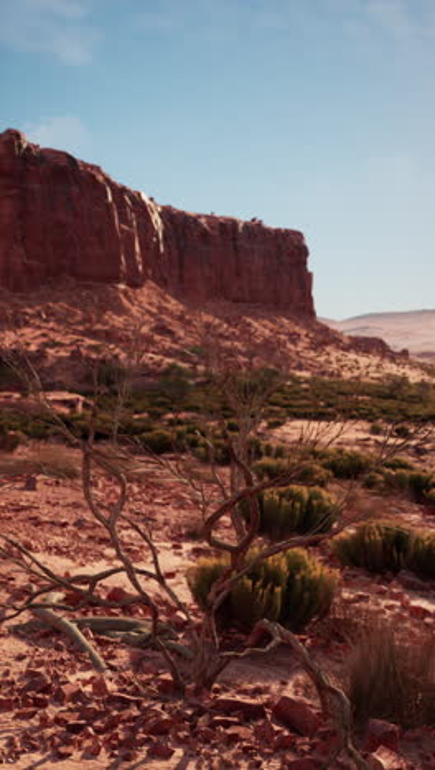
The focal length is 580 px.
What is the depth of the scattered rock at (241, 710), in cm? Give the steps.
Edges: (210, 706), (265, 712)
True size ≈ 29.7 cm
Size in pixels = sqrt((265 - 210)^2 + (712 - 706)^2) = 55 px
Depth = focal length * true size / size in pixels = 580 * 29.7 / 55 = 313.2 cm
